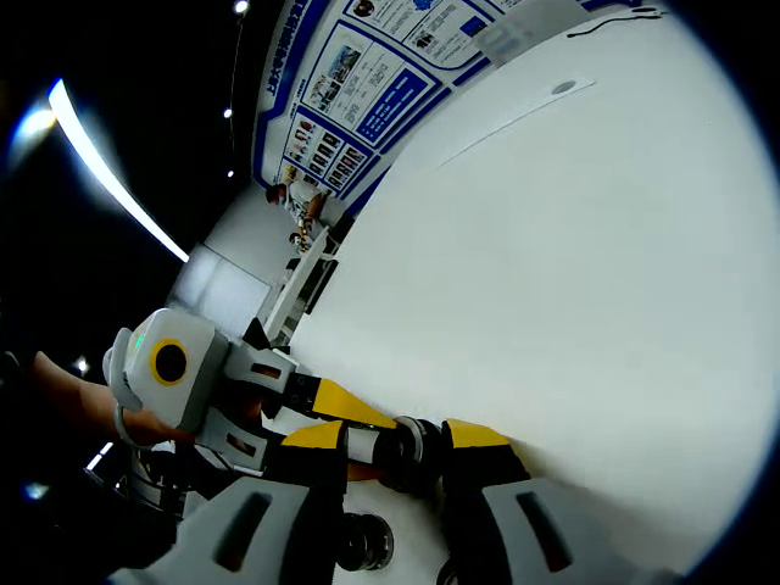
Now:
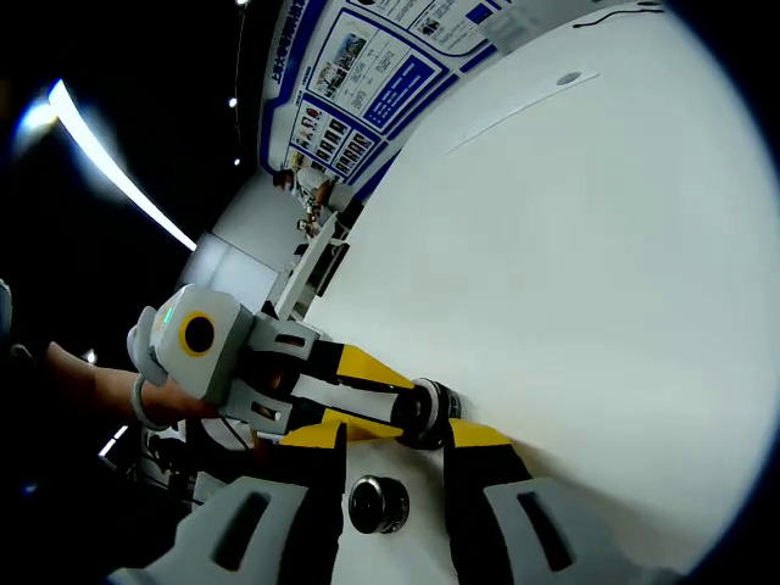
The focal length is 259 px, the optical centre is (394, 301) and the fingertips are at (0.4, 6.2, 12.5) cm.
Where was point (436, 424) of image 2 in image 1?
[421, 464]
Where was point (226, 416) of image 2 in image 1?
[202, 445]
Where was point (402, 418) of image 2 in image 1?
[384, 459]
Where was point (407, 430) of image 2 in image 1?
[390, 472]
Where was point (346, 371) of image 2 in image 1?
[323, 407]
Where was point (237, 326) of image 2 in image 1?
[211, 353]
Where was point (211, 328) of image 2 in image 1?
[183, 356]
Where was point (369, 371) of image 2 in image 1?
[347, 408]
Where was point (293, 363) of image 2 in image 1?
[269, 395]
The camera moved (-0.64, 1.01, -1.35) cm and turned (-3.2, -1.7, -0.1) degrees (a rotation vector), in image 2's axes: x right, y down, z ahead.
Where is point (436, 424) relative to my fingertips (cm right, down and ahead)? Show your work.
In image 1: (421, 464)
Lens distortion: too large to triangulate
Estimated depth ≈ 12.1 cm
Right of the camera ≈ 2.2 cm
Down from the camera ≈ 6.3 cm
From the fingertips = (right, down, depth) − fingertips = (2.2, 6.3, 12.1) − (0.4, 6.2, 12.5) = (1.8, 0.1, -0.4) cm
If I closed now, would that point be between the fingertips? yes
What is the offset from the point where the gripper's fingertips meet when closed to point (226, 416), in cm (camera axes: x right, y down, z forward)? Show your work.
In image 1: (202, 445)
Lens distortion: too large to triangulate
Estimated depth ≈ 14.0 cm
Right of the camera ≈ -11.8 cm
Down from the camera ≈ 8.0 cm
From the fingertips = (right, down, depth) − fingertips = (-11.8, 8.0, 14.0) − (0.4, 6.2, 12.5) = (-12.2, 1.8, 1.5) cm
If I closed now, would that point be between the fingertips? no
